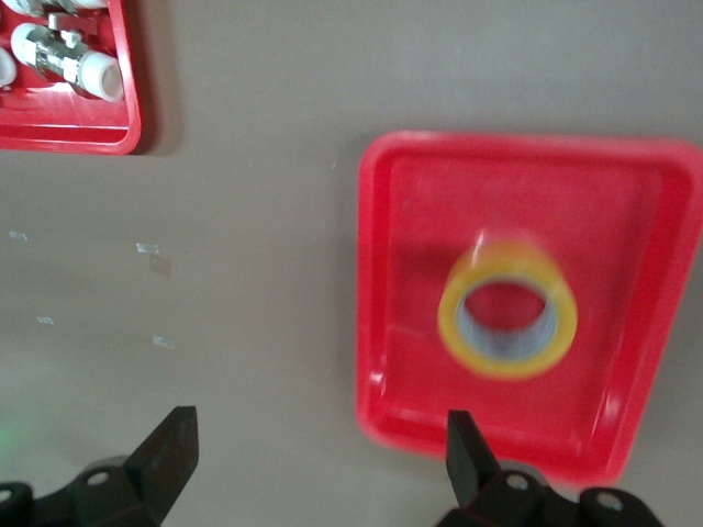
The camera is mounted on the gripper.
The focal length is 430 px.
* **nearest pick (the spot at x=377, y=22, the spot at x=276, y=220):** the spot at x=377, y=22
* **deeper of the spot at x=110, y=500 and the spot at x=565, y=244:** the spot at x=565, y=244
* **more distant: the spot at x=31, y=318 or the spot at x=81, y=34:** the spot at x=31, y=318
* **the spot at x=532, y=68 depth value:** 328mm
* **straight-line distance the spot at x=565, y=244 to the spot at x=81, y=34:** 487mm
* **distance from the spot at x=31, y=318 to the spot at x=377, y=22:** 627mm
